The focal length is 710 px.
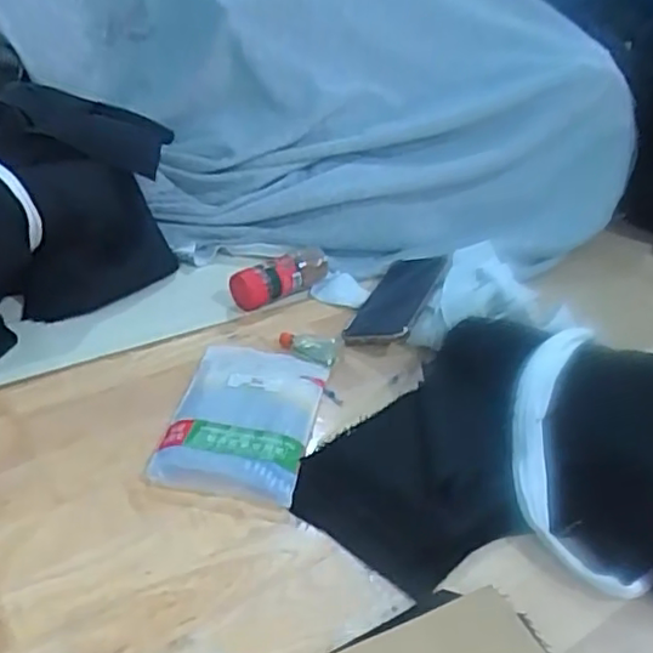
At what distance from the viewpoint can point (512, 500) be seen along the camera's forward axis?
0.507 meters

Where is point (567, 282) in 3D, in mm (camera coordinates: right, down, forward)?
(290, -53, 846)

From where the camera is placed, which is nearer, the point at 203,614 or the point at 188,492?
the point at 203,614

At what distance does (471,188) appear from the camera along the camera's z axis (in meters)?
0.858

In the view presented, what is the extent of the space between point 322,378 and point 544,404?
20.3cm

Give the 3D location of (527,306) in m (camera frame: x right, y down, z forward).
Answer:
(0.195, -0.019, 0.682)

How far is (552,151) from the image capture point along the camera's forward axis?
878 mm

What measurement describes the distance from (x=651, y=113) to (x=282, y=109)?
0.533 metres

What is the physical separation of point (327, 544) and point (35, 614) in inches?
7.57

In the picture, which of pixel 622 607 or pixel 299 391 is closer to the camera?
pixel 622 607

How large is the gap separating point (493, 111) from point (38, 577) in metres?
0.705

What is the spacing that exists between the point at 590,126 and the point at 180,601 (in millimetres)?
741

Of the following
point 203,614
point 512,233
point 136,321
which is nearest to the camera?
point 203,614

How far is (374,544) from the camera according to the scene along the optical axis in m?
0.495

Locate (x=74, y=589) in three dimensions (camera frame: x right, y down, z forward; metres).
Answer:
(-0.164, 0.172, 0.460)

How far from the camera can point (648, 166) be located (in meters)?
1.018

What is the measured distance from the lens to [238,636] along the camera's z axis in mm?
436

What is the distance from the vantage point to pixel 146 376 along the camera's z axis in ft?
2.119

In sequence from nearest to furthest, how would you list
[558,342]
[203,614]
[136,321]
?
[203,614] < [558,342] < [136,321]

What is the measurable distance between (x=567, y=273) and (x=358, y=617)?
1.857 feet

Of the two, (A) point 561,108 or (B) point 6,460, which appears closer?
(B) point 6,460

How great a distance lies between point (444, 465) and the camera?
0.530 m

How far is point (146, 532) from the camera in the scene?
1.646 ft
